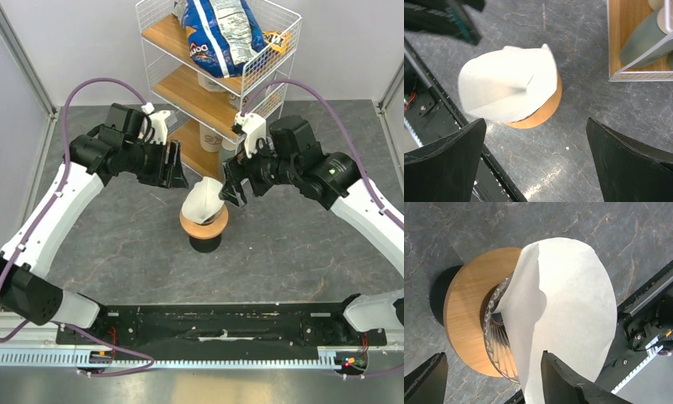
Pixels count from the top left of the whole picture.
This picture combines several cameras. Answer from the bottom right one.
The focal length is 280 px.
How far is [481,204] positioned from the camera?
14.86 inches

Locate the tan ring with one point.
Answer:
[467,313]

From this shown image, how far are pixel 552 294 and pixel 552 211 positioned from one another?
0.293 meters

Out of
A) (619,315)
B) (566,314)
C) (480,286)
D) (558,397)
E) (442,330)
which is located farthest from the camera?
(619,315)

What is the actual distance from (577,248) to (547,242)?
24mm

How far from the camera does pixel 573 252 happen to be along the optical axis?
0.188 metres

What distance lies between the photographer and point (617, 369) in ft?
1.847

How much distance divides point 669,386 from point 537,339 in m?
0.603

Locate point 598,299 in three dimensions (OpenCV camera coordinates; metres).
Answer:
(0.041, -0.002, 0.205)

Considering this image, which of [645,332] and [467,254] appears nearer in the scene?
[467,254]

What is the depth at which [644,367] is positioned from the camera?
0.610 m

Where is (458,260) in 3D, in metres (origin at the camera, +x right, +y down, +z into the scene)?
(-0.107, -0.057, 0.368)

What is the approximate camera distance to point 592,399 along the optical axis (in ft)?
0.284

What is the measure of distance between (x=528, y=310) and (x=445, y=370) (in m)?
0.063

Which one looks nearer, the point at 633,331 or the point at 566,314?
the point at 566,314

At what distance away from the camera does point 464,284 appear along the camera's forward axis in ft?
0.752

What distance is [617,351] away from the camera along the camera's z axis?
21.91 inches

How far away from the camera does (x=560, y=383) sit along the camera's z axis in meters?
0.107
